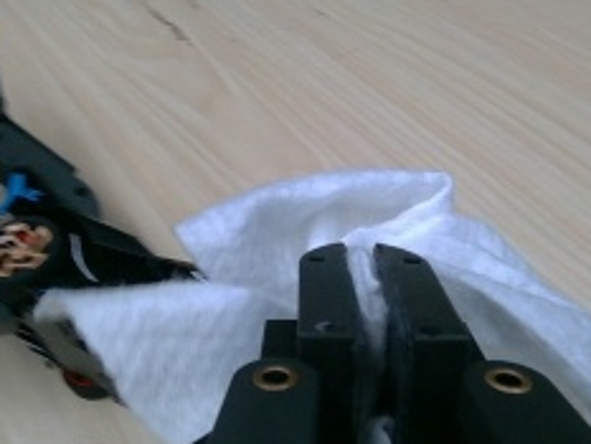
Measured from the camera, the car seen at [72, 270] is 139mm away.
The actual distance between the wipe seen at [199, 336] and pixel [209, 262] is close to 24mm.
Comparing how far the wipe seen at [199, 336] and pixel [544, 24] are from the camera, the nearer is the wipe seen at [199, 336].
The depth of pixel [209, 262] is 118mm.
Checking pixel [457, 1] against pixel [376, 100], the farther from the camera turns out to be pixel [457, 1].
